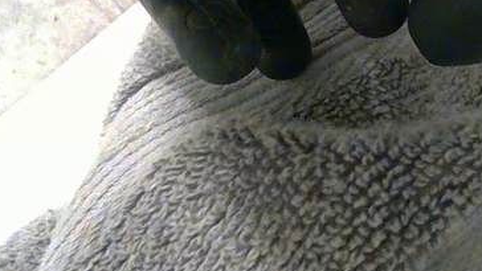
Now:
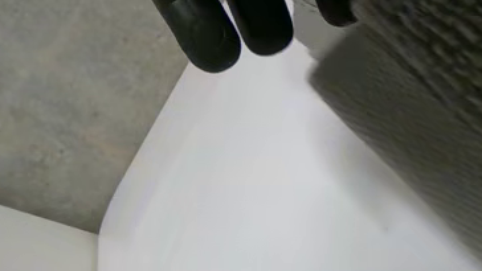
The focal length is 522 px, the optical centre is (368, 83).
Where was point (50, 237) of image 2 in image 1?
out of view
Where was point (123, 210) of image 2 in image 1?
out of view
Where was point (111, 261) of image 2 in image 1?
out of view
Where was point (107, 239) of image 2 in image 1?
out of view
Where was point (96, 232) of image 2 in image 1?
out of view
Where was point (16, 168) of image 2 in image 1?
out of view
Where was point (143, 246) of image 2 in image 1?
out of view
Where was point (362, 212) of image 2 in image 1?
out of view
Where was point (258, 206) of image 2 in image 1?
out of view
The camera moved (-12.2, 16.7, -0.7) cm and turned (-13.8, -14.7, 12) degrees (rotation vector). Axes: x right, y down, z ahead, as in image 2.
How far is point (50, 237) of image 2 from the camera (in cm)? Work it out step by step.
In image 1: out of view, so can't triangulate
Depth by eye ~ 50.2 cm
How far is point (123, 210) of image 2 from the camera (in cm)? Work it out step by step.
In image 1: out of view, so can't triangulate
Depth by eye ~ 49.7 cm
